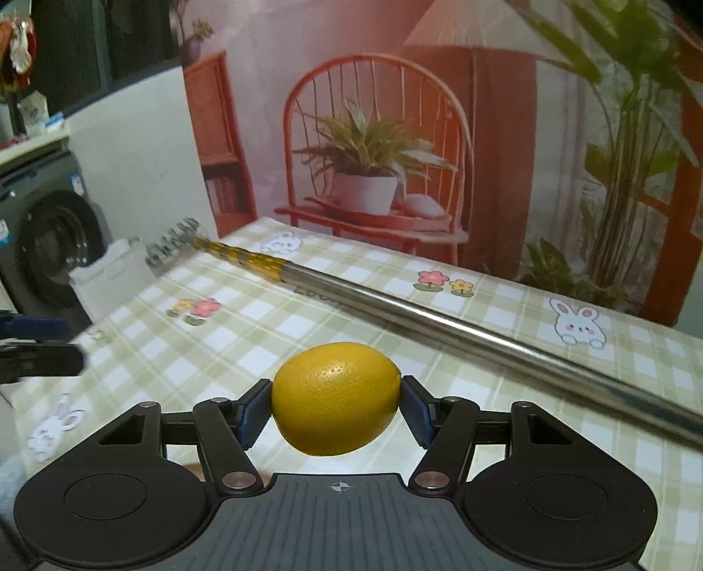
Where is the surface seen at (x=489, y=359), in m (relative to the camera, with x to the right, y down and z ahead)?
(0.144, 0.050, 0.286)

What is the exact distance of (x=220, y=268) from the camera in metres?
0.500

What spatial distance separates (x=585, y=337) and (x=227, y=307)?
44.2 cm

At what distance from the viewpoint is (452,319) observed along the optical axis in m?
0.307

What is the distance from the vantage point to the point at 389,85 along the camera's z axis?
48.8cm

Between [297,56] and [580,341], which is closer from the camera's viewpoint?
[580,341]

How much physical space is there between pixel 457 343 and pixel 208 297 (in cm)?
32.9

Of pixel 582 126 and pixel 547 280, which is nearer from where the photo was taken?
pixel 582 126

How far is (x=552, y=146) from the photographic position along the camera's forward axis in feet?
1.333

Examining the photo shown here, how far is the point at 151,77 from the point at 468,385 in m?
1.463

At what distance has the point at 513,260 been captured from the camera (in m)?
0.568

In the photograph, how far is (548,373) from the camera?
9.68 inches

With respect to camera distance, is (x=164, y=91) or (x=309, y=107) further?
(x=164, y=91)

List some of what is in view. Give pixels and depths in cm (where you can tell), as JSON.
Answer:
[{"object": "washing machine", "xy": [48, 246]}, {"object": "white box", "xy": [110, 281], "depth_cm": 99.4}, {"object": "yellow lemon", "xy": [336, 398], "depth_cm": 12.1}]

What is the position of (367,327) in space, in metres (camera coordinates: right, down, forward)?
(0.032, 0.022, 0.354)

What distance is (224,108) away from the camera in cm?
67.4

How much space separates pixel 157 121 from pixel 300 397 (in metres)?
1.410

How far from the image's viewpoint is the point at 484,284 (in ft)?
1.317
